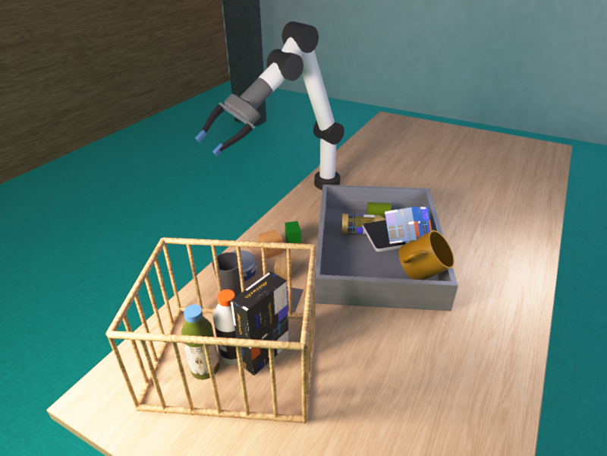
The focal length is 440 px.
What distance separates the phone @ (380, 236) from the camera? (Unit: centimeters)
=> 105.4 cm
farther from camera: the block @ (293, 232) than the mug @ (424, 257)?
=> Yes
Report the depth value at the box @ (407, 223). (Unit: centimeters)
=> 95.7 cm
